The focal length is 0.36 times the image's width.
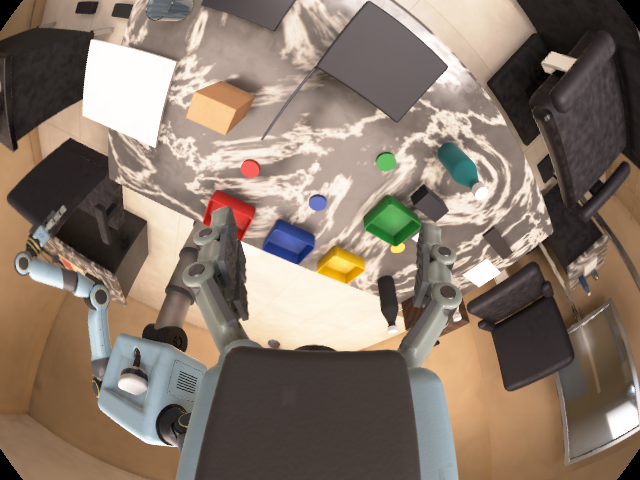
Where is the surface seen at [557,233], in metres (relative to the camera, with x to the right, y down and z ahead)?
(1.745, -0.048, 1.043)

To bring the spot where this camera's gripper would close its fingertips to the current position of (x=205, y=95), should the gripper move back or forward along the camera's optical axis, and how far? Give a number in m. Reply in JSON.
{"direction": "forward", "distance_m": 0.130}

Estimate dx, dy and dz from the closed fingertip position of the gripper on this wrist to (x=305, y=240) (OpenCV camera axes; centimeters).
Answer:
(-4.3, 0.5, 45.6)

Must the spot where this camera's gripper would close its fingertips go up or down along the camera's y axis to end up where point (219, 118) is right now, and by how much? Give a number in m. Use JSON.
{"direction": "up", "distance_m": 0.187}

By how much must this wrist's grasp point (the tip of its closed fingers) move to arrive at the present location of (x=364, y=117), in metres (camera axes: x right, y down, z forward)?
(0.082, -0.235, 0.254)

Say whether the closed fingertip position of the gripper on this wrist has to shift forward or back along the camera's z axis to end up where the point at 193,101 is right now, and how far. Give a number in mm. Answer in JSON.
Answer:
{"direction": "forward", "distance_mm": 132}

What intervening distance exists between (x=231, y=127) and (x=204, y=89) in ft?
0.278

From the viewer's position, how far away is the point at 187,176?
503 millimetres

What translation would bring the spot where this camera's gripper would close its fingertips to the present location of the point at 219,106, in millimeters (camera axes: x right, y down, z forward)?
(-159, -201, 143)

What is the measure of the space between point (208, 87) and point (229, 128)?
9.0 cm

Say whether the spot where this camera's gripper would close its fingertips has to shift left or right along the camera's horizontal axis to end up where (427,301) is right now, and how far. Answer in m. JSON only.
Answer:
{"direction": "right", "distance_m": 0.044}

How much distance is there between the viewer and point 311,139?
440 mm

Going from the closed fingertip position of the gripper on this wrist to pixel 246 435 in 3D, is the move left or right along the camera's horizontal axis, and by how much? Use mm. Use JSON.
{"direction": "left", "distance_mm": 15}

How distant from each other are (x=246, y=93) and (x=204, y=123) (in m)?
0.111

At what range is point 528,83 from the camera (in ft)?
2.315

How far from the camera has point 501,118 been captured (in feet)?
1.150

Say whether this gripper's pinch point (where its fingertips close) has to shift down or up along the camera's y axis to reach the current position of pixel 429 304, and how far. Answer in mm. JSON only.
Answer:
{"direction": "down", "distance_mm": 30}

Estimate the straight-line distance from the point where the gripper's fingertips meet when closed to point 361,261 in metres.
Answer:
0.557

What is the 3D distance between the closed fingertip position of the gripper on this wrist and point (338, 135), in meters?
0.355

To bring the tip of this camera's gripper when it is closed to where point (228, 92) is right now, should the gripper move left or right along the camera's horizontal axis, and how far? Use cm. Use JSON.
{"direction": "left", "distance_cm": 16.5}
